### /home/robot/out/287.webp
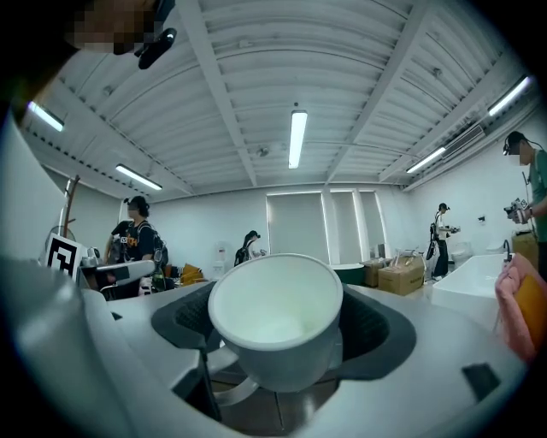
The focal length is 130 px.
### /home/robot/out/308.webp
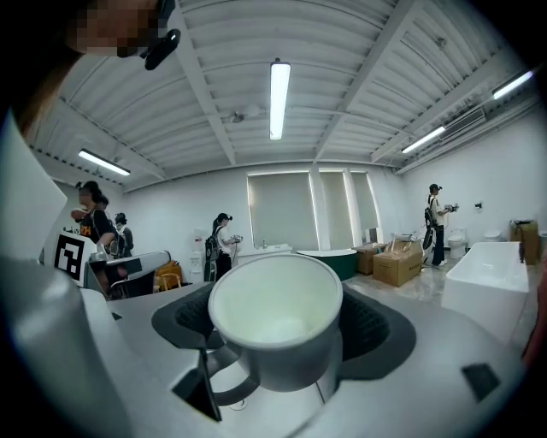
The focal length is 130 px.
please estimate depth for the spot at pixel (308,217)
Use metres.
The spot at pixel (308,217) sits about 3.51 m away.
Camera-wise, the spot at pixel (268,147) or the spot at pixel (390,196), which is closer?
Looks like the spot at pixel (268,147).
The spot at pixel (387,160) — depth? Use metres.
About 3.38 m.
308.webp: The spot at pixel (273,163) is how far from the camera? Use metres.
That's 3.49 m.
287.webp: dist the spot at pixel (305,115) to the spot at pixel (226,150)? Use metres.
Just about 1.67 m.
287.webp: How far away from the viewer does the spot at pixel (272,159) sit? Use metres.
The spot at pixel (272,159) sits about 2.95 m away.
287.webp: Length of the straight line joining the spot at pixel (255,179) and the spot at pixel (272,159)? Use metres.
Around 0.78 m, point to point.
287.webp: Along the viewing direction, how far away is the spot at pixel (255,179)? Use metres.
3.47 m or so.
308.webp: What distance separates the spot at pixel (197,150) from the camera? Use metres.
About 2.55 m.
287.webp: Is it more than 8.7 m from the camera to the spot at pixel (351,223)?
No.
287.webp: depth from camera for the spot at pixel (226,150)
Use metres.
That's 2.34 m.
